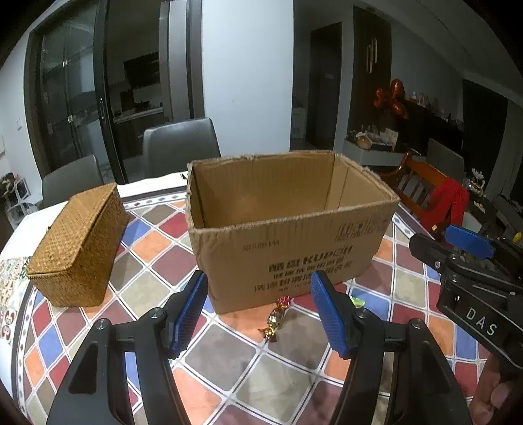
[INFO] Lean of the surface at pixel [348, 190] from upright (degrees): 0
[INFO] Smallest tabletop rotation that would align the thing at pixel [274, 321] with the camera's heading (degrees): 24
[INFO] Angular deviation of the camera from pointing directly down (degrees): 53
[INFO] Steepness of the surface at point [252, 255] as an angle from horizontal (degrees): 89
